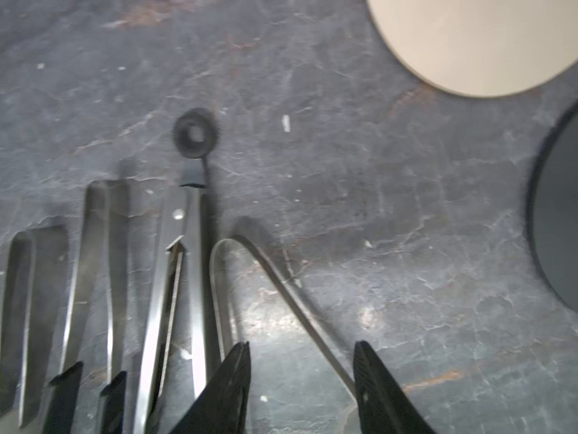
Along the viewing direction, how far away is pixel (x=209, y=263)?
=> The depth is 14.2 centimeters.
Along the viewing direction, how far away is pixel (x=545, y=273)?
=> The depth is 13.5 centimeters.
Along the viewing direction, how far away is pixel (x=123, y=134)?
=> The depth is 14.8 centimeters.
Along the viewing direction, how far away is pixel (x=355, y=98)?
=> The depth is 13.6 centimeters.
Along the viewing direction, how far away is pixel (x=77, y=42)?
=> The depth is 14.4 centimeters.
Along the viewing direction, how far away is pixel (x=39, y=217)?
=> The depth is 15.8 centimeters.
